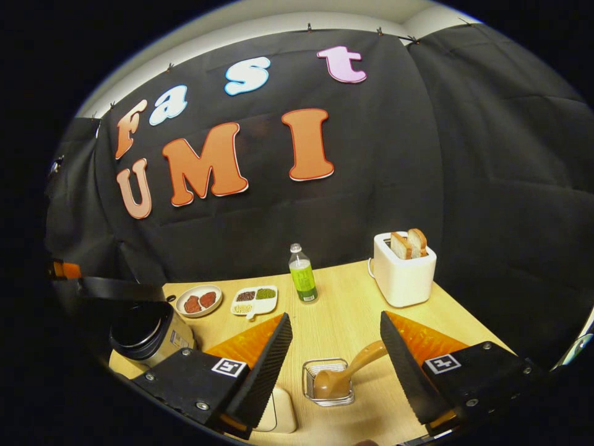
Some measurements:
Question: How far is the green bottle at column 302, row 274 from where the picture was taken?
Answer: 523 mm

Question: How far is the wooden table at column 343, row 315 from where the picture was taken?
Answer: 466 mm

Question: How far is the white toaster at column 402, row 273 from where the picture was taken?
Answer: 389 mm

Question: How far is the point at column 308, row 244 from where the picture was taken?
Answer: 773 mm

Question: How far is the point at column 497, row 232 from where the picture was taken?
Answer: 386 mm

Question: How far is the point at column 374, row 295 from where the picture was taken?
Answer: 515 mm

